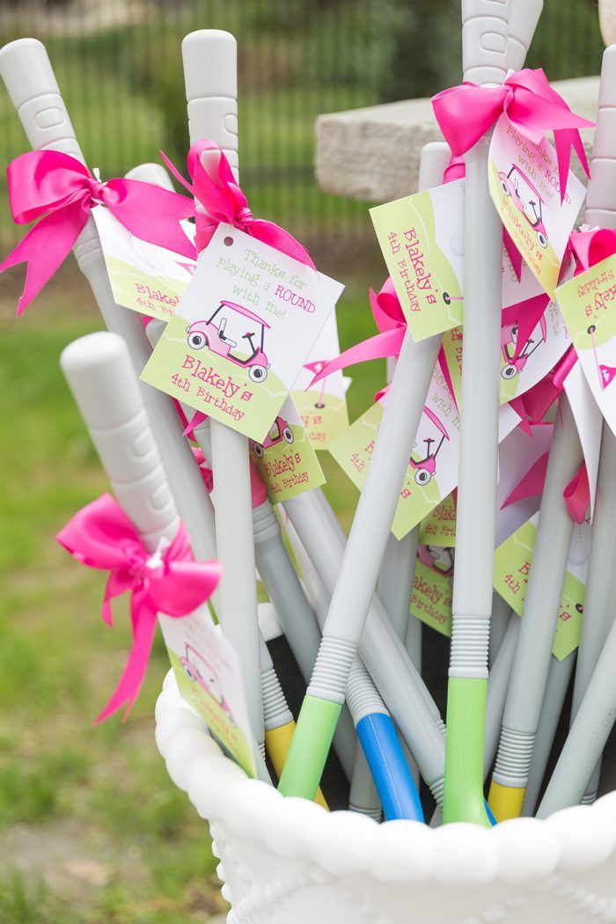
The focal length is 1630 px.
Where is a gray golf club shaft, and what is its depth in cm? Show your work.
Location: (377, 647)
Edge pixels: (300, 495), (442, 796)
Apparent size = √((442 - 300)² + (796 - 495)²) = 333 px
Actual size ≈ 18.8 cm
Distance from the camera = focal length · actual size / apparent size = 1630 · 18.8 / 333 = 92.0 cm
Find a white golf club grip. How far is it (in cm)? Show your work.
Location: (121, 431)
Edge pixels: (86, 337), (156, 546)
Apparent size = √((156 - 86)² + (546 - 337)²) = 220 px
Actual size ≈ 9.6 cm
Distance from the camera = focal length · actual size / apparent size = 1630 · 9.6 / 220 = 71.1 cm
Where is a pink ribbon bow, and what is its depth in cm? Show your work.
Location: (139, 577)
Edge pixels: (108, 495), (130, 708)
Apparent size = √((130 - 108)² + (708 - 495)²) = 214 px
Actual size ≈ 10.0 cm
Distance from the camera = focal length · actual size / apparent size = 1630 · 10.0 / 214 = 76.2 cm
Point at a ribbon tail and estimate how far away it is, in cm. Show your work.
Location: (133, 662)
Edge pixels: (99, 723), (149, 604)
Apparent size = √((149 - 99)² + (723 - 604)²) = 129 px
Actual size ≈ 6.2 cm
Distance from the camera = focal length · actual size / apparent size = 1630 · 6.2 / 129 = 78.3 cm
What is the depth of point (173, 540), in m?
0.756
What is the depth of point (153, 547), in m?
0.758
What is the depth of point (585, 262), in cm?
87.5
